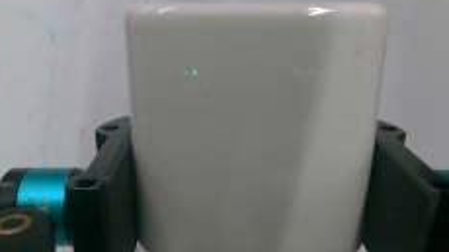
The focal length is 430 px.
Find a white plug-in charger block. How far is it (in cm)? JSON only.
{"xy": [256, 75], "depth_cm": 8.1}
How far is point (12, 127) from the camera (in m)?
0.29
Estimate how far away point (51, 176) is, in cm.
8.7
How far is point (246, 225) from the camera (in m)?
0.09
